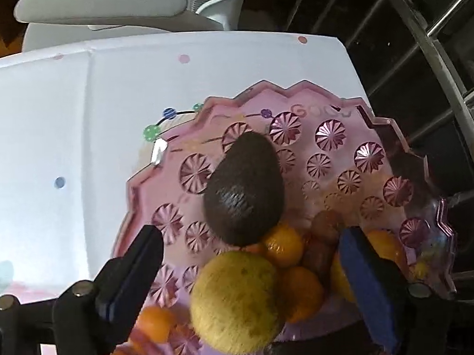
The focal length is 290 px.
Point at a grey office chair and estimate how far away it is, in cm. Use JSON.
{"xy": [116, 0], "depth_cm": 29.4}
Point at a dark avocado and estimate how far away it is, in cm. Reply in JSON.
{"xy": [245, 190], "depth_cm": 18.5}
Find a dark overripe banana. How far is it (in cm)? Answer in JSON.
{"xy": [321, 351], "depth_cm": 17.0}
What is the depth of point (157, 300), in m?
0.165
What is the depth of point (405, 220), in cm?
24.1
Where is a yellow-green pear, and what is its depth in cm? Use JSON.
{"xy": [235, 302], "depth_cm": 15.2}
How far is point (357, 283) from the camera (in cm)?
9.0
